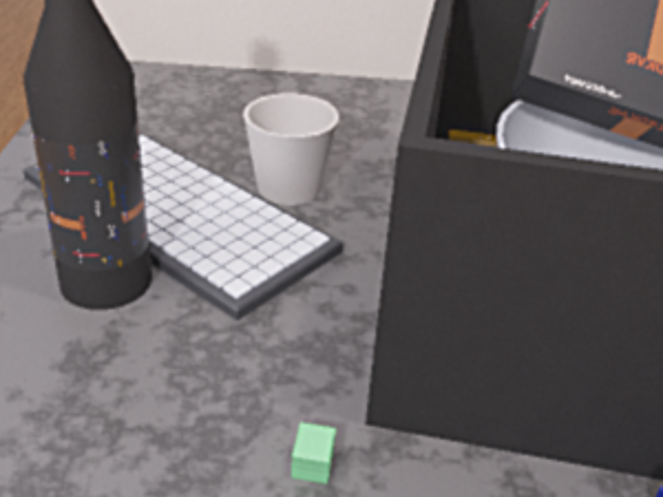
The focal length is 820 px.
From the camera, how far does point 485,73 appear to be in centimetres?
78.8

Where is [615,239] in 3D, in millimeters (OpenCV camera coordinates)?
(154, -5, 446)

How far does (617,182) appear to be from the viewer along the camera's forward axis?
1.398 feet

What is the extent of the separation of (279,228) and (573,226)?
1.078ft

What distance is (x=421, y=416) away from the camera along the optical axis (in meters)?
0.552

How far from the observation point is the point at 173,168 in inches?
31.28

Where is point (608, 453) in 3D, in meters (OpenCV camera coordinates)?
(0.180, 0.134, 0.539)

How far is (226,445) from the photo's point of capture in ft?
1.789

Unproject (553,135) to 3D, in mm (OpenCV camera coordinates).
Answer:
(171, -87, 633)

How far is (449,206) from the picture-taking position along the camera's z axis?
0.453 metres

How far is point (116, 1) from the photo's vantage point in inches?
39.11

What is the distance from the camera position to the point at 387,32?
999mm

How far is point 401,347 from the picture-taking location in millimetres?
520
